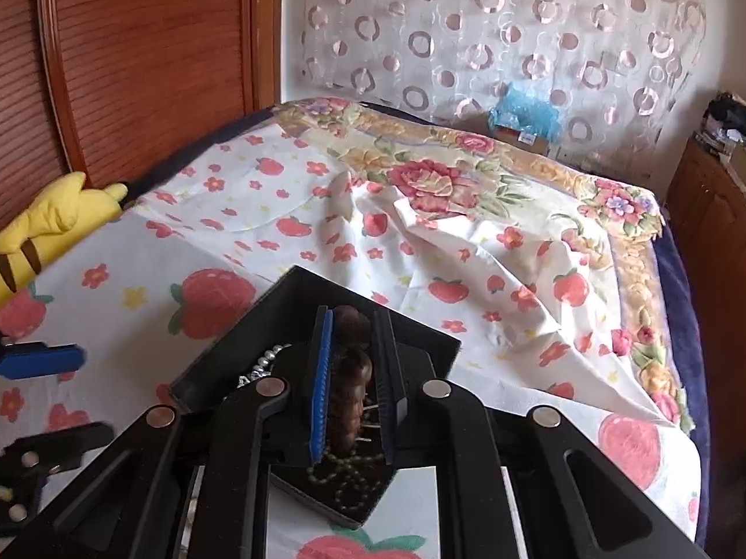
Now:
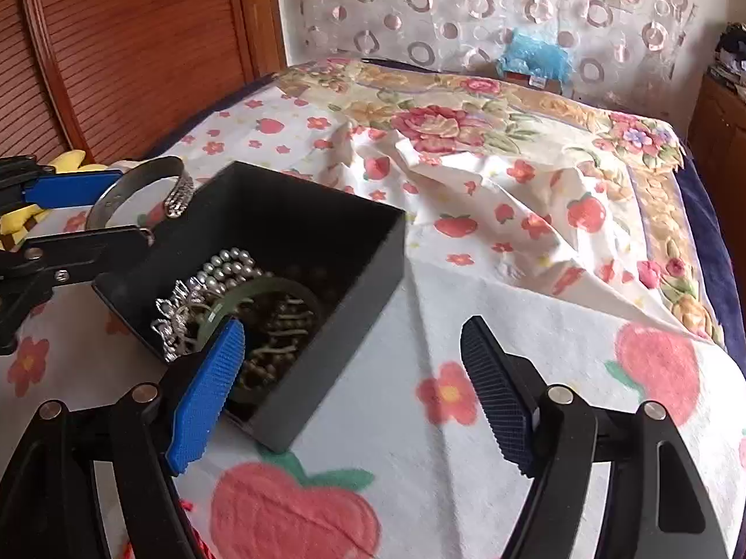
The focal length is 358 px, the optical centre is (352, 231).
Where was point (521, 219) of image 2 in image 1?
[511, 291]
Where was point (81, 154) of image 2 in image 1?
[81, 177]
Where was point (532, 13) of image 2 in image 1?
[529, 69]
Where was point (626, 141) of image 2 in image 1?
[609, 208]
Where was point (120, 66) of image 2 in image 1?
[126, 84]
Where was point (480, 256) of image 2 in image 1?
[472, 324]
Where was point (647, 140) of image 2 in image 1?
[629, 208]
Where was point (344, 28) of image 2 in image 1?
[342, 63]
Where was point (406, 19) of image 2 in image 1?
[405, 63]
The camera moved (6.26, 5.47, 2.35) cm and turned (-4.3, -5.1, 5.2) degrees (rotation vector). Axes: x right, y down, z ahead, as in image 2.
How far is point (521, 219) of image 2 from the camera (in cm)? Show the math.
Same point in image 1: (511, 291)
Lens distortion: too large to triangulate
Depth ≈ 53.3 cm
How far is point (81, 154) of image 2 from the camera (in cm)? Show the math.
Same point in image 1: (81, 177)
Lens distortion: too large to triangulate
Depth ≈ 53.7 cm
